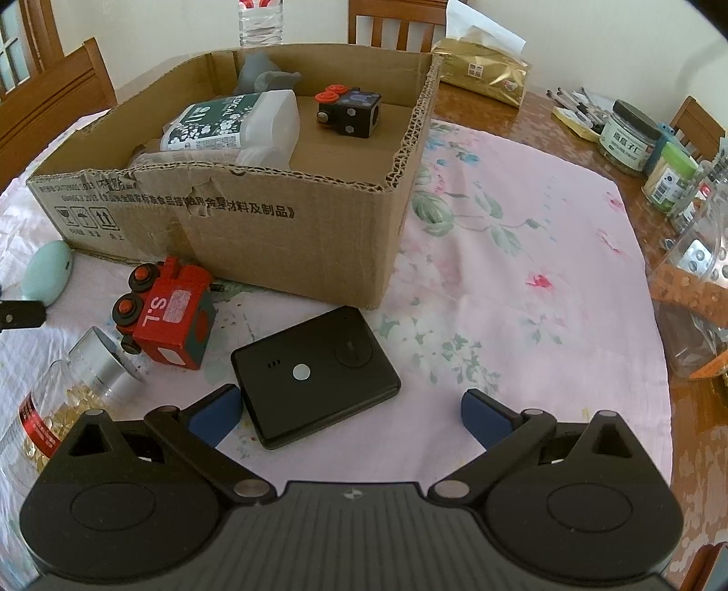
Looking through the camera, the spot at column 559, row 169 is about 26 cm away.
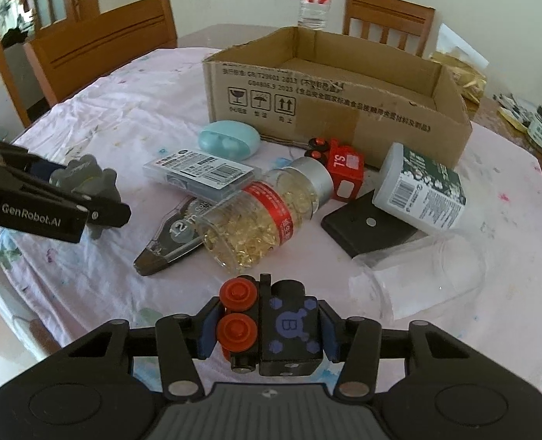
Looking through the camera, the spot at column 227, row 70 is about 24 cm away.
